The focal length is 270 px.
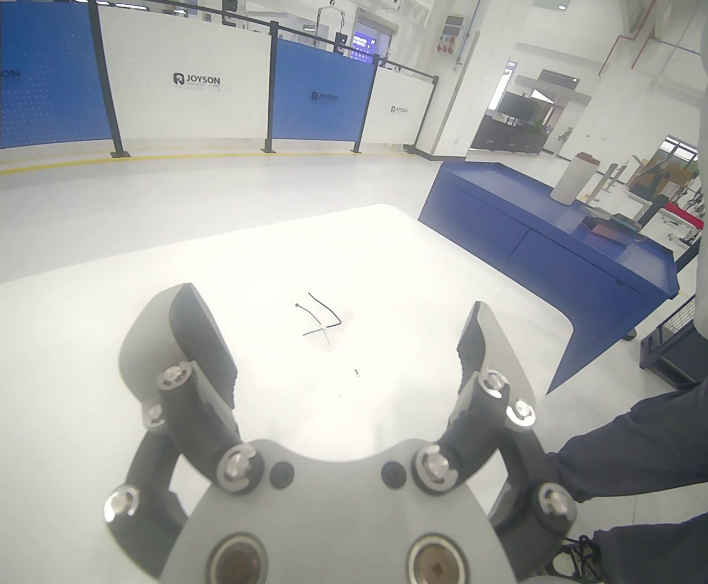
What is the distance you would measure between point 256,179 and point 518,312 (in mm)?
2487

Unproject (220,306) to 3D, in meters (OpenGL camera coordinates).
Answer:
(-0.188, -0.022, -0.399)

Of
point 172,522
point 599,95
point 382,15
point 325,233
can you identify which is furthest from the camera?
point 599,95

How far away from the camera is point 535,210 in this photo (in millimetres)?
677

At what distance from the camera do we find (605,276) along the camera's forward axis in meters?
0.563

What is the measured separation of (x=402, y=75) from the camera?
11.608ft

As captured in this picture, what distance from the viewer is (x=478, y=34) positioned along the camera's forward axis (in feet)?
10.979

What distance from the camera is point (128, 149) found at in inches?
90.09

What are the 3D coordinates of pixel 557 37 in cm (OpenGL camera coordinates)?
(413.6, 492.3, -452.0)

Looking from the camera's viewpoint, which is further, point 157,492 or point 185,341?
point 185,341

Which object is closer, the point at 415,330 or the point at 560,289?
the point at 415,330

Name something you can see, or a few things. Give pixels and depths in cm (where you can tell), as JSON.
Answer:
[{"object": "white table", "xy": [165, 282]}, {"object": "blue counter", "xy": [553, 231], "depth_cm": 62.4}]

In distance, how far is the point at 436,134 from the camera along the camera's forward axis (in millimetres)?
4219

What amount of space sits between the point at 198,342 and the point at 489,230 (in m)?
0.809

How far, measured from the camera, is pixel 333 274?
516 mm

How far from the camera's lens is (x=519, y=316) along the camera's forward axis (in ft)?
1.791

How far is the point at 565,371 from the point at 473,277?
392mm

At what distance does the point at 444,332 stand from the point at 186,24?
3.086m
